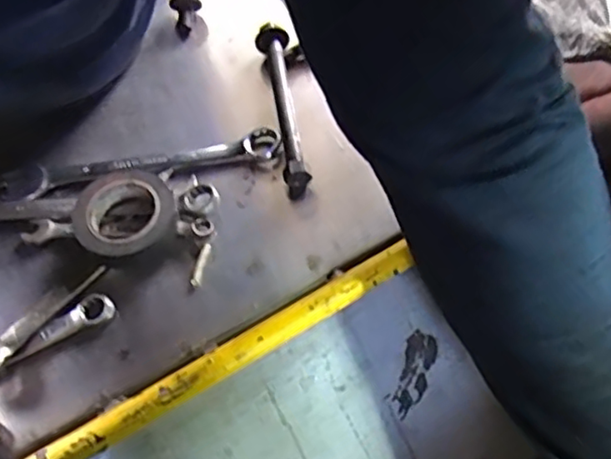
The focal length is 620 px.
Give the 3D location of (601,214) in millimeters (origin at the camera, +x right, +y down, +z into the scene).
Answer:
(139, -7, 294)

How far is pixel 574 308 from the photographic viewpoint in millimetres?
299

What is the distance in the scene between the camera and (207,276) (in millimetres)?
368

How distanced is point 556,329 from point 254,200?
0.195m

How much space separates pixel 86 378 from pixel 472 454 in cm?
27.7

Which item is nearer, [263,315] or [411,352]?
[263,315]

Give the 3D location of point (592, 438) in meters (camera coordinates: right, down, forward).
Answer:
(0.146, 0.106, 0.318)

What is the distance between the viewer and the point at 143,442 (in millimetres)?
344

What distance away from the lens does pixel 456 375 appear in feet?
1.415

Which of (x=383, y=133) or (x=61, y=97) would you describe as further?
(x=61, y=97)

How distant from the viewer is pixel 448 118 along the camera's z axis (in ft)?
0.900

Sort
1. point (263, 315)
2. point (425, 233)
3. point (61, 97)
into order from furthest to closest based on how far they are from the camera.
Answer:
1. point (61, 97)
2. point (263, 315)
3. point (425, 233)

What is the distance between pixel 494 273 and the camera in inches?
11.87

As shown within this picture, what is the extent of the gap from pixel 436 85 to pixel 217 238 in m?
0.176

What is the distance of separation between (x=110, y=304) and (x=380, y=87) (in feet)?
0.635

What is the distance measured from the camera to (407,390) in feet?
1.371

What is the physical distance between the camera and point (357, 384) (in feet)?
1.317

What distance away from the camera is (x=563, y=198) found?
0.287m

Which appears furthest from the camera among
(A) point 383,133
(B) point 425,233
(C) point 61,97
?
(C) point 61,97

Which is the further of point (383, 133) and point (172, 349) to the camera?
point (172, 349)

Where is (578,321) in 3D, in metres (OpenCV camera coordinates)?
(0.132, 0.044, 0.301)

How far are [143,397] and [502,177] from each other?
0.211 meters

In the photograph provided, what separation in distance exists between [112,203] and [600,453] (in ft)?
1.000
